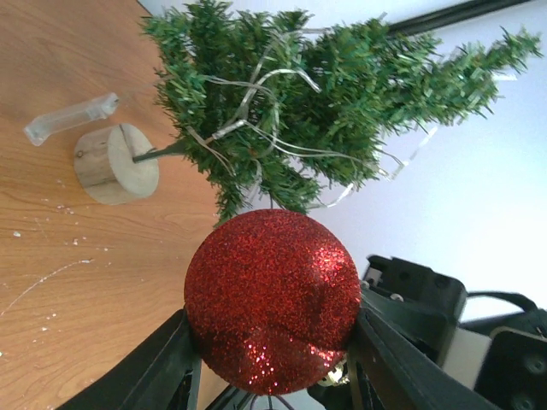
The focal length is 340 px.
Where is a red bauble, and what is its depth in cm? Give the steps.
Position in the image: (272, 292)
Edge pixels: (251, 212), (296, 390)
Apparent size = √((296 - 251)² + (390 - 212)²) = 184 px
Actual size ≈ 4.7 cm
Depth = focal length × actual size / apparent size = 340 × 4.7 / 184 = 8.7 cm
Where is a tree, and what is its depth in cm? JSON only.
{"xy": [385, 81], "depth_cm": 31.1}
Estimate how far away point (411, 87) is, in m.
0.308
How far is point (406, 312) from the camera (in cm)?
16.1
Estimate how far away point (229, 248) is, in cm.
8.7
